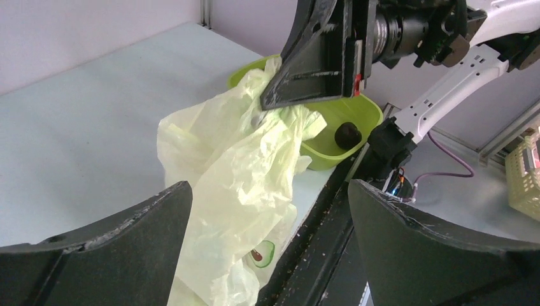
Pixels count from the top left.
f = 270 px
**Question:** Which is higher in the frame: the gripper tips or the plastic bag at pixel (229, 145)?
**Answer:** the plastic bag at pixel (229, 145)

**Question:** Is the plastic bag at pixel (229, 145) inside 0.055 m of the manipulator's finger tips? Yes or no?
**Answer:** no

